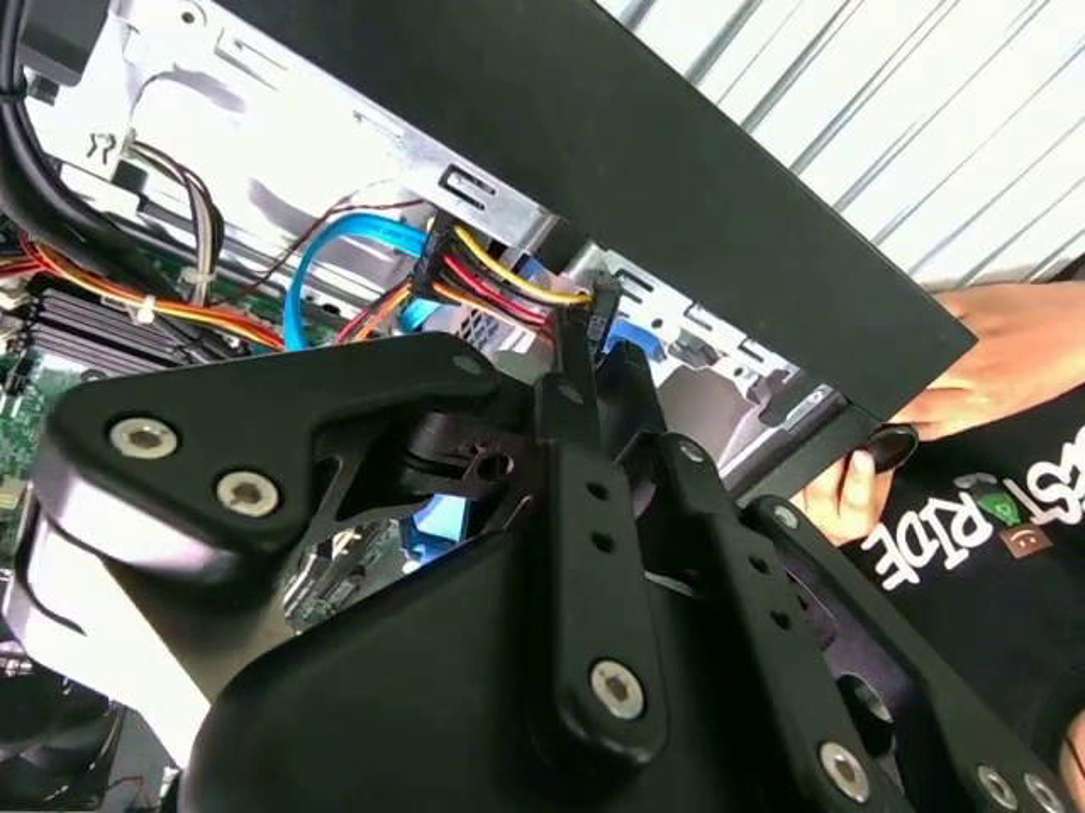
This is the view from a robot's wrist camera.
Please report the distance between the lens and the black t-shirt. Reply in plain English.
I'd estimate 0.534 m.
